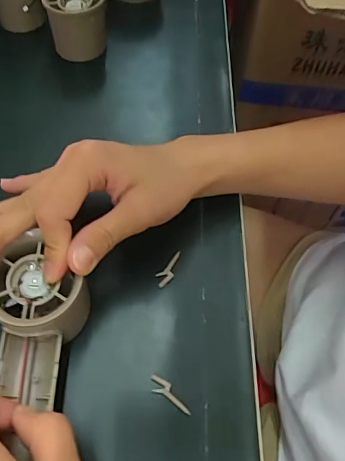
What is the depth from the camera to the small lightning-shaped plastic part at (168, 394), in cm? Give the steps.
Edge pixels: (152, 375), (191, 415)
Actual size across the view: about 3.3 cm
Size in the image = sqrt((191 - 152)^2 + (415 - 375)^2) = 56 px
Focal length: about 430 px
Depth = focal length * actual size / size in the image = 430 * 3.3 / 56 = 25.3 cm
